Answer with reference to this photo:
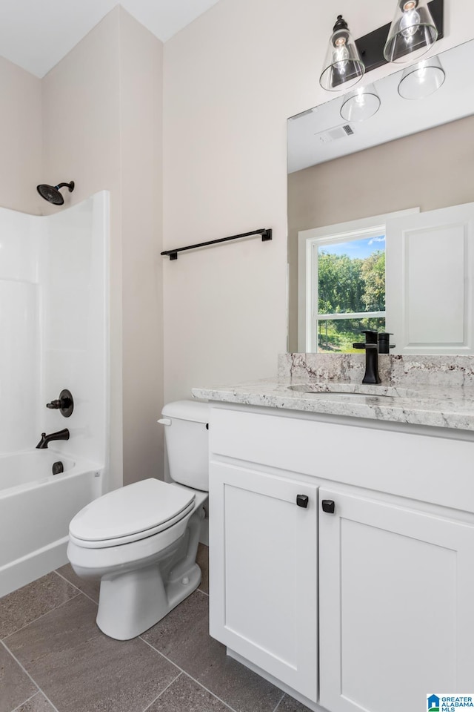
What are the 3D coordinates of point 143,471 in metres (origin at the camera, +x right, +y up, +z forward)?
(-0.51, -0.62, 2.03)

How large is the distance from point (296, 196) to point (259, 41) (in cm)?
78

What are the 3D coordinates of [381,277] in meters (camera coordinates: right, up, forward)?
(0.55, 0.30, 1.42)

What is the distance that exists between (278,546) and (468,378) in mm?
822

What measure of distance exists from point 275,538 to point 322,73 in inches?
63.8

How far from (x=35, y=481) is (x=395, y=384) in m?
1.65

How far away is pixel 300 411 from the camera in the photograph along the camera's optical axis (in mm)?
1001

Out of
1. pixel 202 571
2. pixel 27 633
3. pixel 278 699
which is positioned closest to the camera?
pixel 278 699

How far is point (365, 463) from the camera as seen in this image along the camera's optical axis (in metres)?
0.89

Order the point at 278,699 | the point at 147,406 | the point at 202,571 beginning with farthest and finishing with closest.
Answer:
the point at 147,406 → the point at 202,571 → the point at 278,699

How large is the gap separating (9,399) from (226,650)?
178 cm

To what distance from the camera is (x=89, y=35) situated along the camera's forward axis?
204 centimetres

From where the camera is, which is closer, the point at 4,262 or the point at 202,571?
the point at 202,571

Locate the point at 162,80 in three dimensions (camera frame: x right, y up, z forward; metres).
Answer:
(-0.42, 1.56, 2.12)

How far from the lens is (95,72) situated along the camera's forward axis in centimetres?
202

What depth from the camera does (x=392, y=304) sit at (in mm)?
1398

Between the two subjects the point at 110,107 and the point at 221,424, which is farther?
the point at 110,107

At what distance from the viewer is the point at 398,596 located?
33.5 inches

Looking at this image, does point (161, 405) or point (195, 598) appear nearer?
point (195, 598)

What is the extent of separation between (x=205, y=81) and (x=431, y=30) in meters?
1.12

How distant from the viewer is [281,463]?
1.03 m

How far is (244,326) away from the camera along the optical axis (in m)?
1.79

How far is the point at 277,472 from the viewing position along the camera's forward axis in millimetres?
1049
